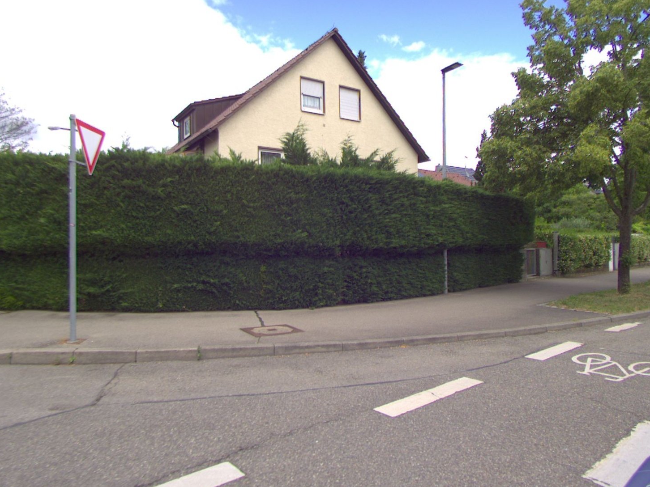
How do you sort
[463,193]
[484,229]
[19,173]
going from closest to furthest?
[19,173], [463,193], [484,229]

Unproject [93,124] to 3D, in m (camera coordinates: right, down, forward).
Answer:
(-3.52, -1.75, 6.59)

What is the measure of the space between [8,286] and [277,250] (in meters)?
5.33

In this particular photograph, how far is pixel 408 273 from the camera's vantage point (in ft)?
36.3

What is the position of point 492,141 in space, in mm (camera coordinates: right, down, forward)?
(4564, -2687, 12246)

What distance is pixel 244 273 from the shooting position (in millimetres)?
8723

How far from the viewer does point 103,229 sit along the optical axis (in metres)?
7.84

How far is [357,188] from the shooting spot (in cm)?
948

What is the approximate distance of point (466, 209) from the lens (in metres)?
12.3

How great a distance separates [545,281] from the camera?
15.7m

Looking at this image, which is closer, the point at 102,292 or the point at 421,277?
the point at 102,292

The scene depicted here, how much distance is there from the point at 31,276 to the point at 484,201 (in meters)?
11.6

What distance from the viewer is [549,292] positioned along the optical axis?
12.6m

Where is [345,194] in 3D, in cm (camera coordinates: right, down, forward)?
(43, -99, 931)

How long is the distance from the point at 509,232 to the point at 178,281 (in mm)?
10584

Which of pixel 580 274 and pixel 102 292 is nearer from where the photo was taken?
pixel 102 292

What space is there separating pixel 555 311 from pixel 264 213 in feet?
20.4

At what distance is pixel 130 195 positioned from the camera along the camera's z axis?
7875 millimetres

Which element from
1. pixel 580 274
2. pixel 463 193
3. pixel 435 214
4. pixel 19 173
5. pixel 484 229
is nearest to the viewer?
pixel 19 173

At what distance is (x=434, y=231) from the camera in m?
11.2

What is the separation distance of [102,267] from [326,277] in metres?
4.44

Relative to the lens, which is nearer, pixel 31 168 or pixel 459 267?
pixel 31 168

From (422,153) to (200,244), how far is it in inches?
579
